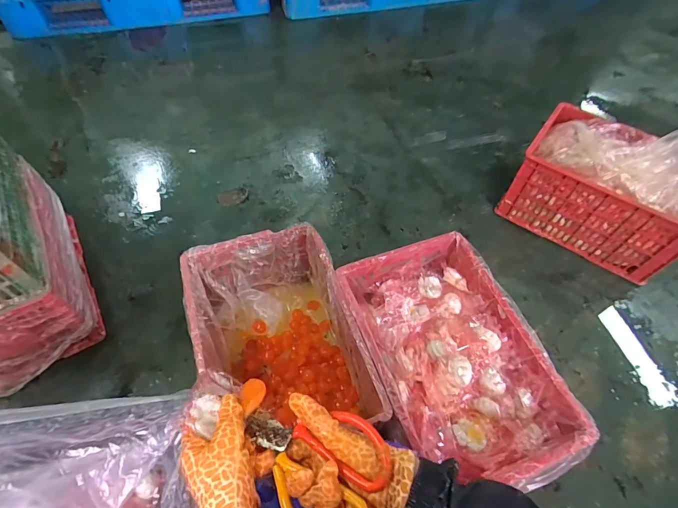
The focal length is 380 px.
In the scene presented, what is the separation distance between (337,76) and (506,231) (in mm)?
1007

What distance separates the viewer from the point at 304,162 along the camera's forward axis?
4.215 ft

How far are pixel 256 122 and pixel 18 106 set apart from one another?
943 mm

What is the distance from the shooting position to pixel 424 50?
69.69 inches

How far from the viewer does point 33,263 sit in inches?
29.76

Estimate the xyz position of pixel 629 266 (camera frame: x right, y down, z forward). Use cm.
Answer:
(71.8, 3.1, 94.4)

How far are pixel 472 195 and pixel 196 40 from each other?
139.2cm

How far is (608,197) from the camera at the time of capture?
2.871 feet

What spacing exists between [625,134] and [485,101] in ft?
2.255

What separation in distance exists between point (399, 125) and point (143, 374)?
3.656 ft

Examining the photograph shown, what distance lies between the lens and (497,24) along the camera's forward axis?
1736 mm

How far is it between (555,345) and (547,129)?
0.562 m

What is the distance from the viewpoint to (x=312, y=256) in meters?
0.858

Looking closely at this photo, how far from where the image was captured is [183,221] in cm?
114.1

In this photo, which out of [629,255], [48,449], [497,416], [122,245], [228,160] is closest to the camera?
[48,449]

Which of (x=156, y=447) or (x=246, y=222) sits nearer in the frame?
(x=156, y=447)

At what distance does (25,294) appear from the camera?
2.384ft

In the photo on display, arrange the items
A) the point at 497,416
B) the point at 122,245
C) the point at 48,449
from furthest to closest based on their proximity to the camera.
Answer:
the point at 122,245, the point at 497,416, the point at 48,449

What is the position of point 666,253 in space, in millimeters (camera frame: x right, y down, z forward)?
(725, -2, 846)

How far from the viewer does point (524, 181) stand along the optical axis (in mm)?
1004

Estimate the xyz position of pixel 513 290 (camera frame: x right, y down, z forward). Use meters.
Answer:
(0.468, 0.097, 1.023)

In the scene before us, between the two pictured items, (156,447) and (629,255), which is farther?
(629,255)

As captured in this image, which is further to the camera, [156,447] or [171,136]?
[171,136]
